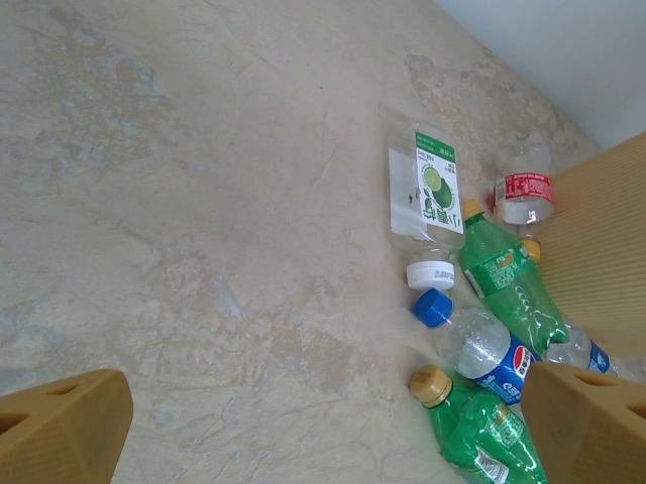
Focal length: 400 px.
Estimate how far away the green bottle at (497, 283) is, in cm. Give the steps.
True size ≈ 6.1 cm
Endpoints: (479, 296), (532, 260)
Size in the image = sqrt((532 - 479)^2 + (296 - 260)^2) = 64 px
Distance = focal length * true size / size in the image = 400 * 6.1 / 64 = 38.1 cm
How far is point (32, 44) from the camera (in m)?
0.249
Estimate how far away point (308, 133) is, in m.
0.350
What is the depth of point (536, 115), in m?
0.608
